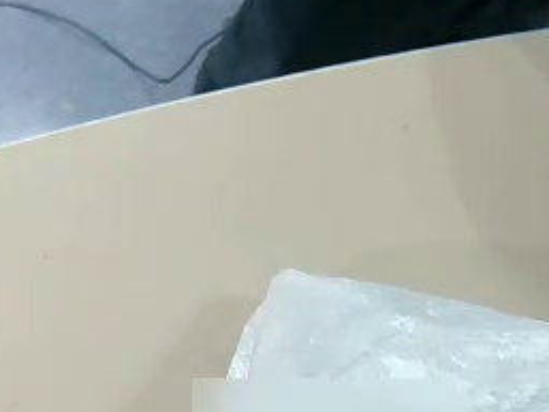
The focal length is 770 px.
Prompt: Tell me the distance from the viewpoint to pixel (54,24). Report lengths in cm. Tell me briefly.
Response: Looks like 145.9 centimeters.

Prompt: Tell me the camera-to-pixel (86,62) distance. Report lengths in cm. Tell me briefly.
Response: Around 144.4 centimeters.

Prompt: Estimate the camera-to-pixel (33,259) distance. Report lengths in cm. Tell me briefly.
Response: Roughly 35.9 centimeters from the viewpoint.

